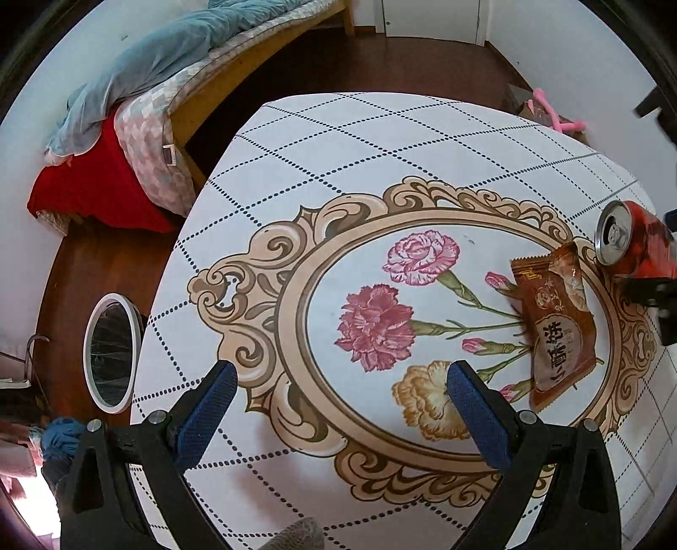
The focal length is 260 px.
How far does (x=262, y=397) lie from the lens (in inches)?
5.18

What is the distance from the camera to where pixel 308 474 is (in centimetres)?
11.3

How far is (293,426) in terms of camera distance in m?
0.124

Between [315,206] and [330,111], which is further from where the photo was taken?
[330,111]

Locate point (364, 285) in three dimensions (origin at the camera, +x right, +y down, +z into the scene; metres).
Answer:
(0.014, 0.000, 0.146)

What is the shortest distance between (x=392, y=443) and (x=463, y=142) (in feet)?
0.748

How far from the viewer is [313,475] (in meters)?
0.112

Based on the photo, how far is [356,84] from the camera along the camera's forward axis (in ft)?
3.102

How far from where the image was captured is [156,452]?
48mm

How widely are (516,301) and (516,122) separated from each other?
20.8 centimetres

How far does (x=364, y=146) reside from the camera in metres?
0.188

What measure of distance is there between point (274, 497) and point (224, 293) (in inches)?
5.18

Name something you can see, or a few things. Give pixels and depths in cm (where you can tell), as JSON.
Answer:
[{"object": "white-rimmed trash bin", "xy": [112, 351]}, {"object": "brown snack wrapper", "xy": [558, 321], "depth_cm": 9.8}, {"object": "round table", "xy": [338, 144], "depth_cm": 19.3}, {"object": "bed", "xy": [139, 105]}]

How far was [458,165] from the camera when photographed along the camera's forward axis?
0.170 m

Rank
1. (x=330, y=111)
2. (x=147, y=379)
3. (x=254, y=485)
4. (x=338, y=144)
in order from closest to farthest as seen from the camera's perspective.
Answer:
(x=254, y=485) < (x=147, y=379) < (x=338, y=144) < (x=330, y=111)

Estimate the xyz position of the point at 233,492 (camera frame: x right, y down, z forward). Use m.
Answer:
(-0.065, 0.126, 0.111)

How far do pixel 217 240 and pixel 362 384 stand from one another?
5.52 inches

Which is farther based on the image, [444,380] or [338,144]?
[338,144]
